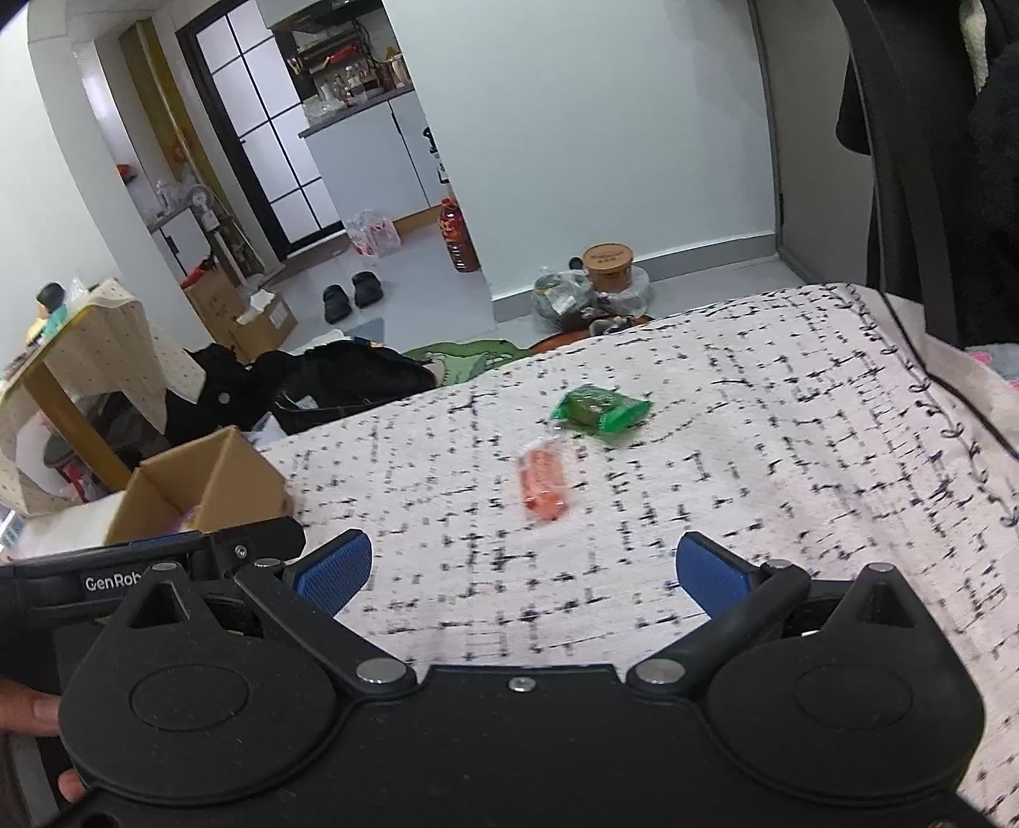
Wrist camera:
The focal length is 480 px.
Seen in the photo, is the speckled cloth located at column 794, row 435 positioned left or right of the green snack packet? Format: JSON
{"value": "right"}
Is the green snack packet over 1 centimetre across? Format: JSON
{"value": true}
